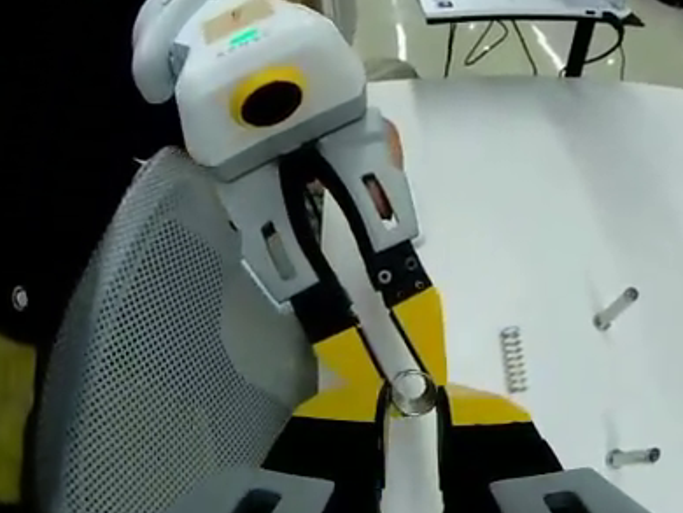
1. 15 centimetres: is the point at [345, 281] farther than that from the camera? (yes/no)
yes
2. Quick one: how much further out is the point at [314, 335] than the point at [253, 60], in cm?
5.1 centimetres
3. distance from camera to the point at [580, 216], in cm?
31.2 centimetres
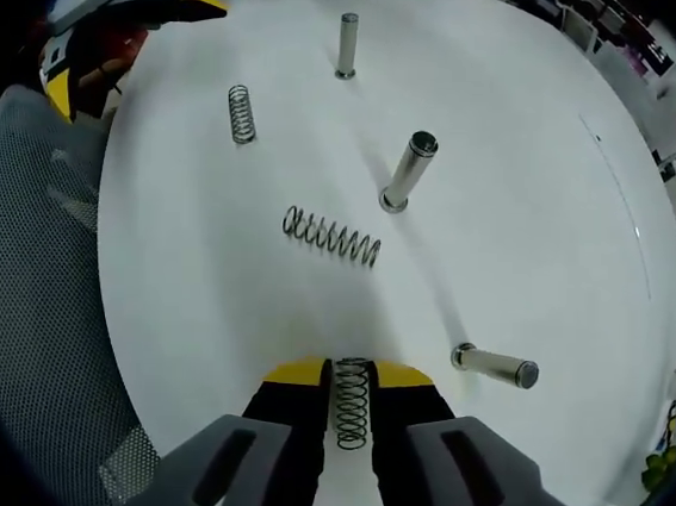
4. 30 centimetres: is the point at [173, 236] farther than that from the camera? (yes/no)
no
5. Quick one: how much further out is the point at [321, 36] than the point at [198, 163], in cm?
3.8 centimetres
6. distance from camera to the point at [427, 110], in cm?
16.4 centimetres
